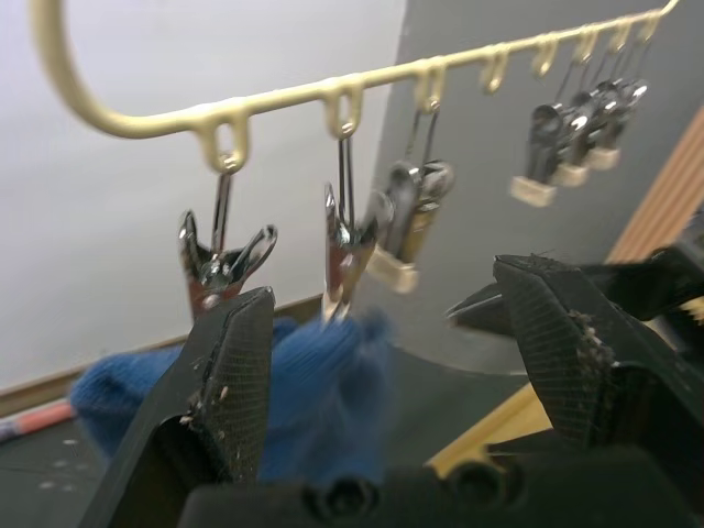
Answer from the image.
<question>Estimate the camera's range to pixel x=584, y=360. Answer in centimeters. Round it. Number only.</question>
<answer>7</answer>
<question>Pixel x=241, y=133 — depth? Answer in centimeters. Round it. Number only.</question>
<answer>14</answer>
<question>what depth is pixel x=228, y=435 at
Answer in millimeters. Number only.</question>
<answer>70</answer>
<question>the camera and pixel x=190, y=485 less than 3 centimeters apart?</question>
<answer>no</answer>
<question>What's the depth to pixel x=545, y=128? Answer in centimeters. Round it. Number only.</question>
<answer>22</answer>
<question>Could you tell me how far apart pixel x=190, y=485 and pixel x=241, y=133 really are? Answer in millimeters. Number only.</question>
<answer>105</answer>
